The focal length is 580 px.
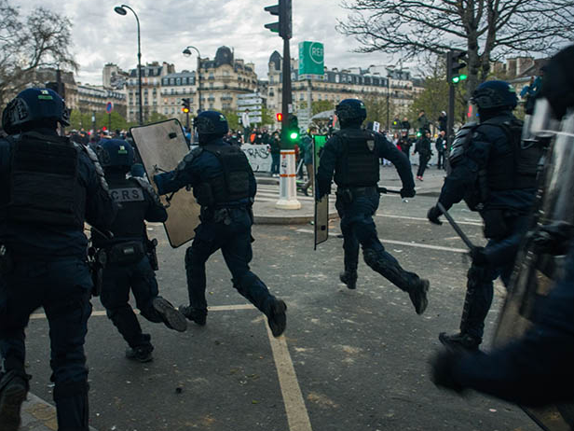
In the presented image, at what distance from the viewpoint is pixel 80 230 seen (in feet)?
9.86

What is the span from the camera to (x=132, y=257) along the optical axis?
400 cm

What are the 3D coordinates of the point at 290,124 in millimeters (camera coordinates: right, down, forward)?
(65, -1717, 10906)

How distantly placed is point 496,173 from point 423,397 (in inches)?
63.6

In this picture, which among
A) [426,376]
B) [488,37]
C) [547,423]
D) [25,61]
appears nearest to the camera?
[547,423]

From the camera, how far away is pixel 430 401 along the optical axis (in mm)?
3389

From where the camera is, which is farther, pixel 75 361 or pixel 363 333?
pixel 363 333

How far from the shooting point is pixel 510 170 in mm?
3951

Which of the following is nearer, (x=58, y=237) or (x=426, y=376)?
(x=58, y=237)

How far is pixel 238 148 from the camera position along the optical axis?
15.5 feet

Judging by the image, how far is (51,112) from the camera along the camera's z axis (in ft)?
9.69

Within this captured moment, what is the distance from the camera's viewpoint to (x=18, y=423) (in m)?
2.71

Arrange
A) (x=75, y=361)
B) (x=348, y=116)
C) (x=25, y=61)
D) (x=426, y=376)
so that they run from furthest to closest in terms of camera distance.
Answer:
1. (x=25, y=61)
2. (x=348, y=116)
3. (x=426, y=376)
4. (x=75, y=361)

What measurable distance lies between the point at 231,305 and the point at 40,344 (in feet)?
5.51

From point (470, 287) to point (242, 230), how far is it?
1798 mm

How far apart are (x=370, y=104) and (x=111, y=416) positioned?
7783cm

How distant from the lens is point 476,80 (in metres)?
15.8

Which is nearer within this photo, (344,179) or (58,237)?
(58,237)

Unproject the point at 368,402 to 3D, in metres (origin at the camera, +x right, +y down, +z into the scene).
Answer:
(0.49, 1.11, 3.40)

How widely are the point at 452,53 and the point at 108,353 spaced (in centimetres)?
1217

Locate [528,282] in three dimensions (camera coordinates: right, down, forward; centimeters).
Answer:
(74, 20, 174)

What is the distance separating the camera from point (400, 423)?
3.14m

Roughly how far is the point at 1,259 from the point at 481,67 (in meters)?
15.2
